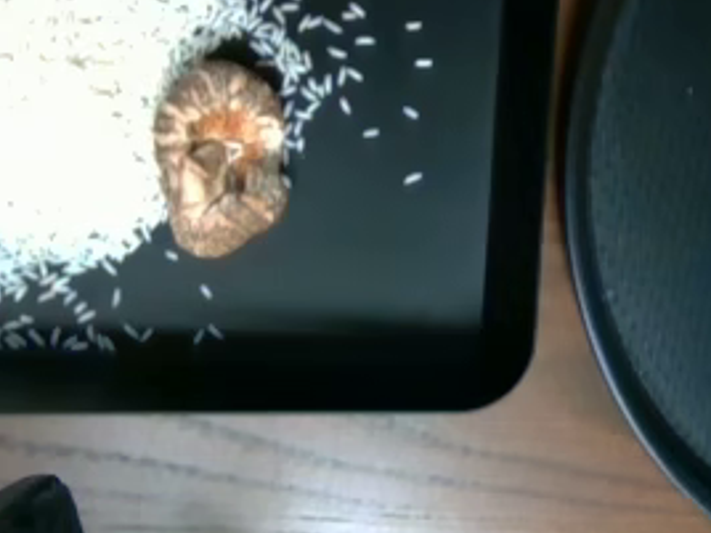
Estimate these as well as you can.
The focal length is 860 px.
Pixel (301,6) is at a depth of 31 cm.
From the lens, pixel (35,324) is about 32 cm away.
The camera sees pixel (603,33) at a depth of 31 cm.
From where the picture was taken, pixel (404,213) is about 32 cm away.
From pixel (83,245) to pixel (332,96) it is 10 cm.
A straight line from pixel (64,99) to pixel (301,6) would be 9 cm long.
